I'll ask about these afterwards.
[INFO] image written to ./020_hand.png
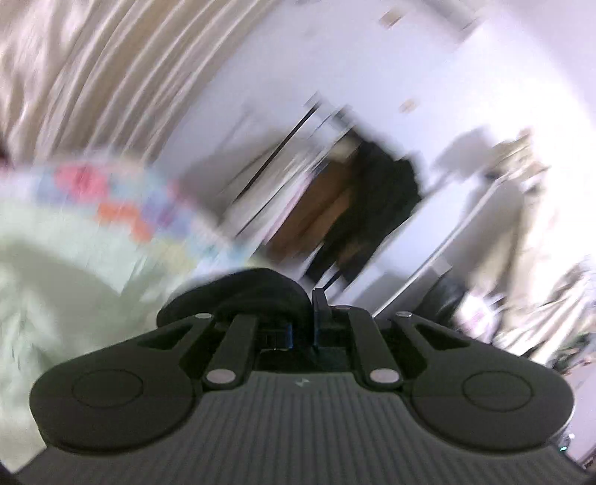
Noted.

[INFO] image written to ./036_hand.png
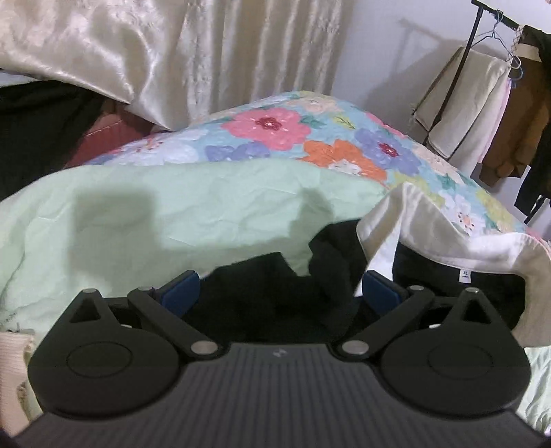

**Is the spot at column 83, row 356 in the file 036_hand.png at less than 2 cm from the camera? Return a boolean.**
false

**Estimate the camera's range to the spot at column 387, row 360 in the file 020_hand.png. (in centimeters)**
6.9 cm

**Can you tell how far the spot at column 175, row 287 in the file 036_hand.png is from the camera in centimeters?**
11.0 cm

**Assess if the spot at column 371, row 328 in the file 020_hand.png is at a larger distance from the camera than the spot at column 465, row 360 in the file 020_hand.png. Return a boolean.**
true

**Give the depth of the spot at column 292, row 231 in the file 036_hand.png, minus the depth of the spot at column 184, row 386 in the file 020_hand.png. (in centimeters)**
20.6 cm

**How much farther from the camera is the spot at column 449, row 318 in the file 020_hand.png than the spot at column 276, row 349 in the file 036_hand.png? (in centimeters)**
111.6 cm

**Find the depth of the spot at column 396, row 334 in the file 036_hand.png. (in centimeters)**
6.6 cm

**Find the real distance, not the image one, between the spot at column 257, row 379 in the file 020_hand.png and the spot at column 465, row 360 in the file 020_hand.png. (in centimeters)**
5.4 cm

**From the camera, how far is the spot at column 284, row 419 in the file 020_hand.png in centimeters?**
4.9 cm

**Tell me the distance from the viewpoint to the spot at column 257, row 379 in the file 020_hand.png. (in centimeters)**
6.2 cm

